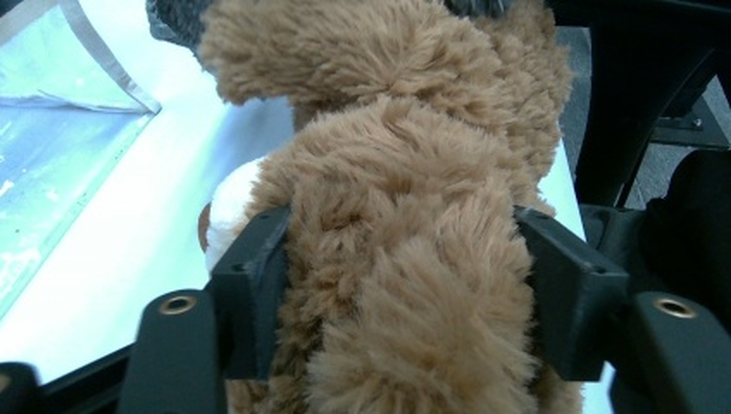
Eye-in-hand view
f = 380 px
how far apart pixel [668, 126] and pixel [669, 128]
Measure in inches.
0.3 inches

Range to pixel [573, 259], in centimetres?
7.3 centimetres

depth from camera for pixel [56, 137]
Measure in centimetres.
27.7 centimetres

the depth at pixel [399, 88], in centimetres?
12.0 centimetres

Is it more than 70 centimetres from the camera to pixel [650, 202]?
no

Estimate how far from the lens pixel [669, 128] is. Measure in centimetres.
111.6 centimetres

